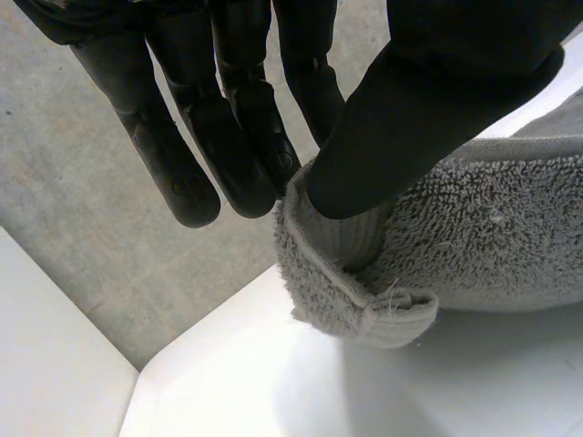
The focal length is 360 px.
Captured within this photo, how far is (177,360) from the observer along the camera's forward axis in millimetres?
595

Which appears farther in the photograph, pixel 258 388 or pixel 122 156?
pixel 122 156

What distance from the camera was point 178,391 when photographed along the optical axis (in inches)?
20.85

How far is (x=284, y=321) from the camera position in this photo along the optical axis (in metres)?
0.542

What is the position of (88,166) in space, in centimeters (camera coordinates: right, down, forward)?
(-34.6, -9.4, 60.4)

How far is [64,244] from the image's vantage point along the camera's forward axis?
61.1 cm

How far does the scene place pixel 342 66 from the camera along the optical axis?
2.237ft

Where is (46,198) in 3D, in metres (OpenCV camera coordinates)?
(-0.414, -0.040, 0.596)

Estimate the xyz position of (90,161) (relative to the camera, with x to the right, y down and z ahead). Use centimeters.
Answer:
(-34.3, -10.2, 60.3)

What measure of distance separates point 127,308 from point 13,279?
7.12 inches

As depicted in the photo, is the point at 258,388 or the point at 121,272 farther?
the point at 121,272

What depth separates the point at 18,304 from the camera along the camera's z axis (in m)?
0.506

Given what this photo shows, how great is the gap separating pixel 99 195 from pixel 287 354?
416 mm

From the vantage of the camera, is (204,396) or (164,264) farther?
(164,264)

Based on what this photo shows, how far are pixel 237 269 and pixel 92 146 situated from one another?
331 mm

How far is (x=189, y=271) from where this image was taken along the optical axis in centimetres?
66.4

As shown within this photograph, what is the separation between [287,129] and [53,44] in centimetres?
40.5

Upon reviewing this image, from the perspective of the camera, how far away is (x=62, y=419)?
44.9 centimetres

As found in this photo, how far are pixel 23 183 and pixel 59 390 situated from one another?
0.337m

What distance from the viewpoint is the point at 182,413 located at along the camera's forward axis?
1.591ft

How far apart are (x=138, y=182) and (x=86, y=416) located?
364 mm
